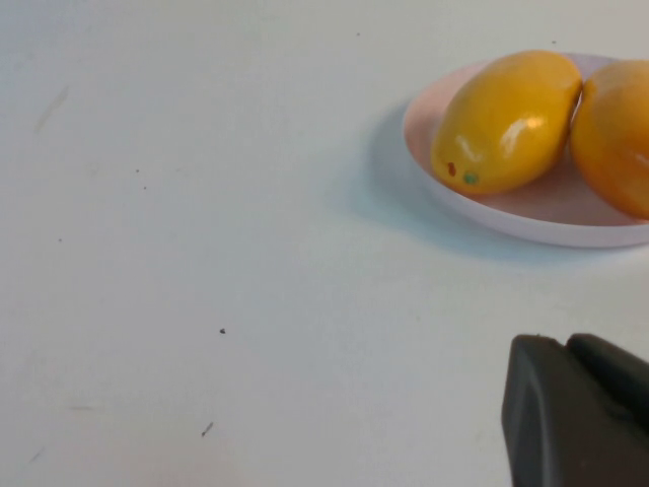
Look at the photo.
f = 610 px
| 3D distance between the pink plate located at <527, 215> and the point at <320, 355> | 13.3 centimeters |
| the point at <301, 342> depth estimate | 28.1 centimeters |
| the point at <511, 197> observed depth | 32.7 centimeters |
